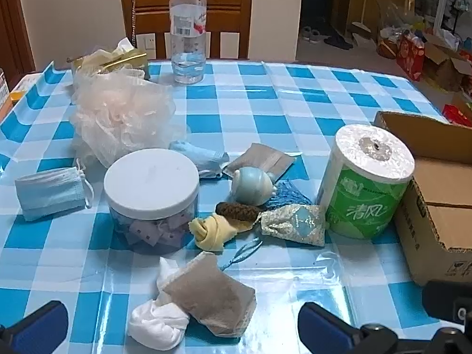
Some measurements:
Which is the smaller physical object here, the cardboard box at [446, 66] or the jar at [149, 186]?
The jar.
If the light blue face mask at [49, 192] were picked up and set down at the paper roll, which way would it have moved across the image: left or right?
Right.
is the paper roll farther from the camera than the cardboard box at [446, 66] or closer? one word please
Closer.
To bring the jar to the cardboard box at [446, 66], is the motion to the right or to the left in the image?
Right.
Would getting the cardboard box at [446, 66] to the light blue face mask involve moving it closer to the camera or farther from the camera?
Closer.
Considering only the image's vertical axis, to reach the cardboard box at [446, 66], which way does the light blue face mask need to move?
Up.
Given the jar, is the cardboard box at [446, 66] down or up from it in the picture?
Up.
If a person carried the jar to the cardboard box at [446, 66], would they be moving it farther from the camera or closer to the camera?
Farther.
